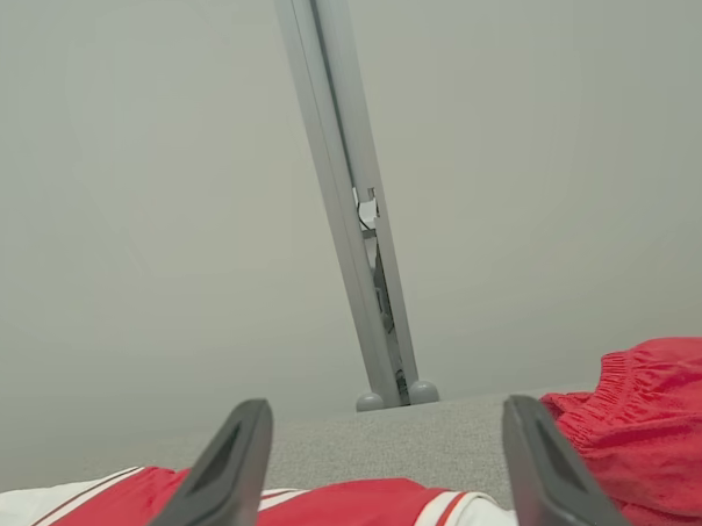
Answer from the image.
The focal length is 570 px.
Camera-to-point at 43,94 range? Give it in inches. Leave out the unit. 27.7
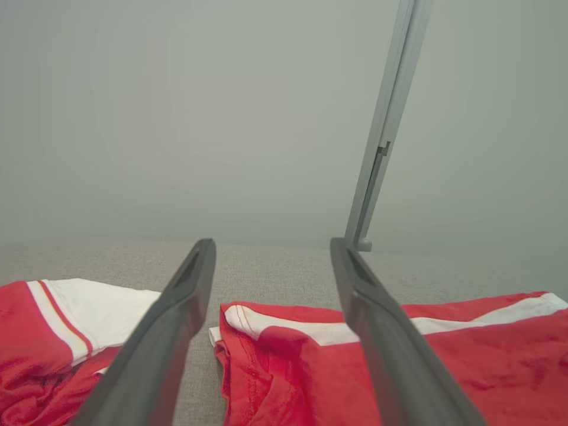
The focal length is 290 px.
Camera-to-point at 54,127 range? Give it in inches. Leave out the unit. 22.8
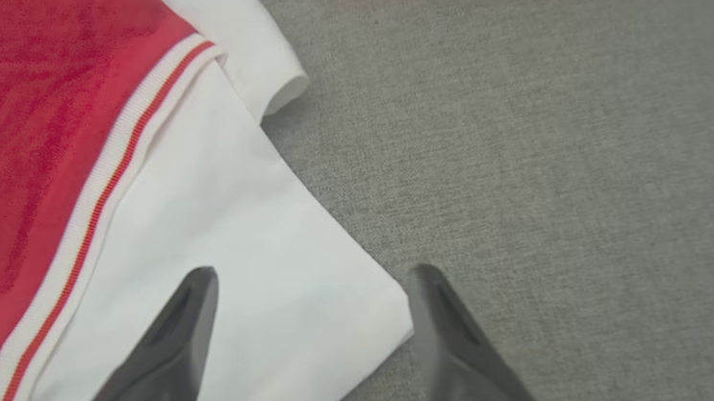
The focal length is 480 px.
Camera-to-point at 79,222 range? Give it in inches. Leave out the unit. 6.0
